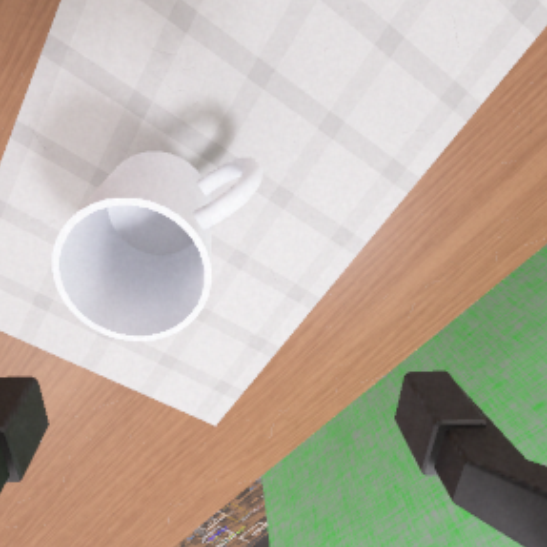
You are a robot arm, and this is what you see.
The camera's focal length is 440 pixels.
point (366, 305) z-depth: 340 mm.
the mug seen at (145, 250) depth from viewpoint: 294 mm.
range point (429, 65) to the mug seen at (145, 250): 206 mm.
